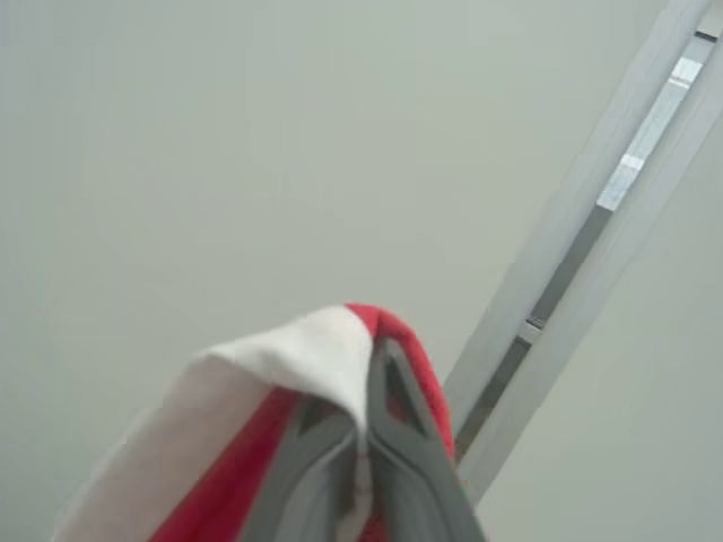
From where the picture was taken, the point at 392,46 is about 23.6 inches away.
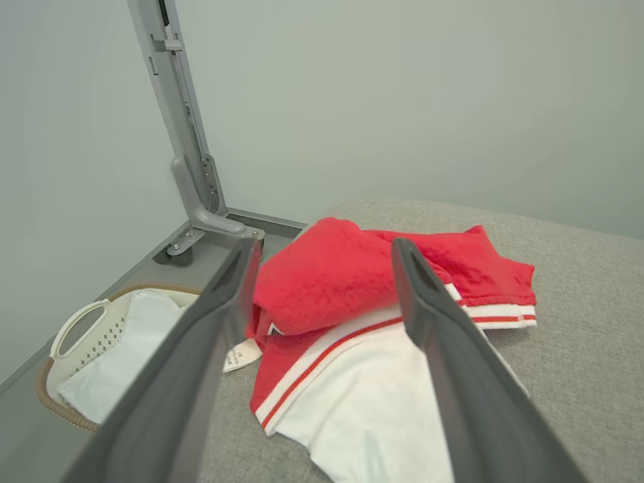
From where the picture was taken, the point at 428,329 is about 3.1 inches away.
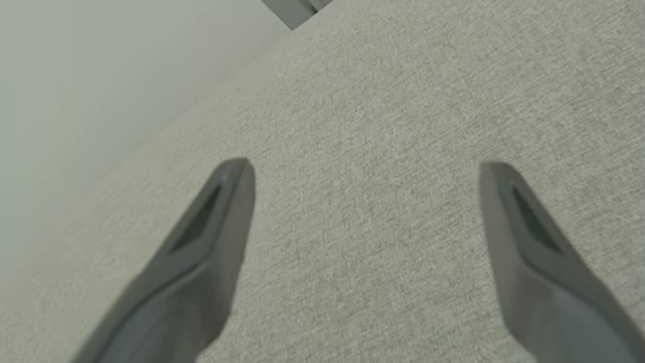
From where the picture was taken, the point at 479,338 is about 7.3 inches away.
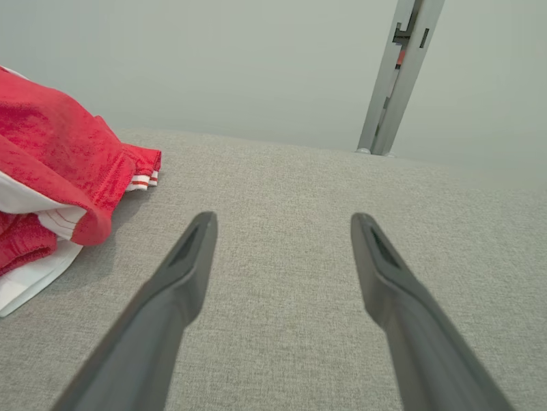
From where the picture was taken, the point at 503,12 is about 23.1 inches away.
